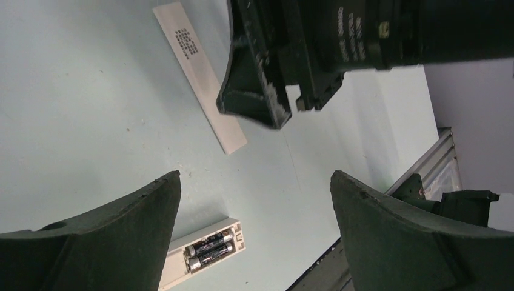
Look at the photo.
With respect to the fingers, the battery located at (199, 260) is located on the left.
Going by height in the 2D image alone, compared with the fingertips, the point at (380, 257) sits lower.
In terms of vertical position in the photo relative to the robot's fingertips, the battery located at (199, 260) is further down.
